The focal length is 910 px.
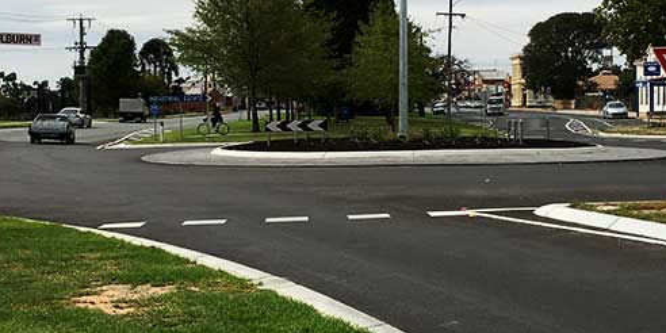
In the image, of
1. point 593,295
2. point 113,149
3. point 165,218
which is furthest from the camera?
point 113,149

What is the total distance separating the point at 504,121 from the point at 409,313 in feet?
195

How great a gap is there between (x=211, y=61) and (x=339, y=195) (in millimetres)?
29046

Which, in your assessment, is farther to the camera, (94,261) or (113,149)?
(113,149)

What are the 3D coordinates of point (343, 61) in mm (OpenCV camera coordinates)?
(695, -7154, 61985)

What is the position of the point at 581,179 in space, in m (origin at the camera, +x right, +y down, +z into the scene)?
(5.37, 0.28, 19.61)

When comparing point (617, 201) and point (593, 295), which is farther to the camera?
point (617, 201)

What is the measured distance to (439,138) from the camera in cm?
2788

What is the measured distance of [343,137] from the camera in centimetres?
3197

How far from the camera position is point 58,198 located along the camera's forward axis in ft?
56.3

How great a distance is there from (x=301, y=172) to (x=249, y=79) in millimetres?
23223

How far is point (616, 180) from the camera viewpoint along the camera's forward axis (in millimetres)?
19155

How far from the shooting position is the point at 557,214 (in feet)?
44.5

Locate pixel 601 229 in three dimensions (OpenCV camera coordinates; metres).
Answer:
(3.59, 0.84, 12.15)

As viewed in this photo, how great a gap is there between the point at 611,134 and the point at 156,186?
30.5 m

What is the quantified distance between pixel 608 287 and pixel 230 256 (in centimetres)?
418

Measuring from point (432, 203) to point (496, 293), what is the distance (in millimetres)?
7121

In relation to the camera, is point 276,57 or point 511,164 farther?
point 276,57

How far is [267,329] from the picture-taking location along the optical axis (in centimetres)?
643

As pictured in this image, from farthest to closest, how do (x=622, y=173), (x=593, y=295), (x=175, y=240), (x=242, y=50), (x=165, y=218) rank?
1. (x=242, y=50)
2. (x=622, y=173)
3. (x=165, y=218)
4. (x=175, y=240)
5. (x=593, y=295)

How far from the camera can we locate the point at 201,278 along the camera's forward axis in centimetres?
847

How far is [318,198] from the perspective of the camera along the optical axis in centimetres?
1635

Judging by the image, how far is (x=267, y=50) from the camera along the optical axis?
44.3 metres
